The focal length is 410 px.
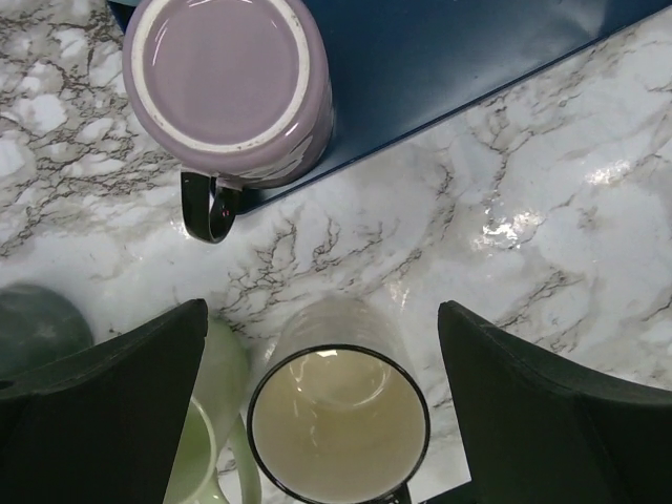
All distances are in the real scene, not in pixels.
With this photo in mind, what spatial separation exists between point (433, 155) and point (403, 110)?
0.107ft

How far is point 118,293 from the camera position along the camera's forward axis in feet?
0.91

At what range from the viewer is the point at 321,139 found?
21.8 cm

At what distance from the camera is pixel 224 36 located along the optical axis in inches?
6.35

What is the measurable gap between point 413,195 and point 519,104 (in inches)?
3.28

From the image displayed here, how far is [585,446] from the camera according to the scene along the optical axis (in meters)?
0.06

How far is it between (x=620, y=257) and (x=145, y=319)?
31.8cm

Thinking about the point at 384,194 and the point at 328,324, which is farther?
the point at 384,194

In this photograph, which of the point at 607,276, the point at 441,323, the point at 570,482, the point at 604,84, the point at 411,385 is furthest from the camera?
the point at 607,276

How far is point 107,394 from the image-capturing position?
3.41 inches

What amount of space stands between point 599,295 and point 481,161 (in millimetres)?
120

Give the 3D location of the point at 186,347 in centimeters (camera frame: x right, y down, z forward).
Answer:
(-4.8, 2.8, 13.0)

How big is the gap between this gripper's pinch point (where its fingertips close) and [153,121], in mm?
101

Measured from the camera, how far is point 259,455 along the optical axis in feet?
0.66

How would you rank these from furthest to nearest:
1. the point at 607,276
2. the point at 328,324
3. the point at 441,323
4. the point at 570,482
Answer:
the point at 607,276, the point at 328,324, the point at 441,323, the point at 570,482

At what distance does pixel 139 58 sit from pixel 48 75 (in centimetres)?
13.7

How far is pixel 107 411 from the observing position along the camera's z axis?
3.39 inches

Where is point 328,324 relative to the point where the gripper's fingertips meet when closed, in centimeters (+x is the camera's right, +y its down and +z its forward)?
(0.1, 1.8, 7.2)

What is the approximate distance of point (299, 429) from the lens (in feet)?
0.73

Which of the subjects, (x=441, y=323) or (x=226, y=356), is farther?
(x=226, y=356)

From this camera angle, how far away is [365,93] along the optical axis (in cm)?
24.5

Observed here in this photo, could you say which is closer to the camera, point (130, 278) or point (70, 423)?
point (70, 423)

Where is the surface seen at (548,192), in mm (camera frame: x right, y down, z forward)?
(132, -40, 257)

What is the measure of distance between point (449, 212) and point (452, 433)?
0.16 meters

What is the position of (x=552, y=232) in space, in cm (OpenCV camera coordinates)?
(13.7, -1.6, 26.2)

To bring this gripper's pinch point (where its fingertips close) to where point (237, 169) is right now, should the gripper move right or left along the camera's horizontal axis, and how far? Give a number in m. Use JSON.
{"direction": "left", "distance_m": 0.036}

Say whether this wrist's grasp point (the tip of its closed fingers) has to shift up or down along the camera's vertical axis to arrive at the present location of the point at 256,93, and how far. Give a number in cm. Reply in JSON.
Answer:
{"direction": "up", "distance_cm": 8.4}
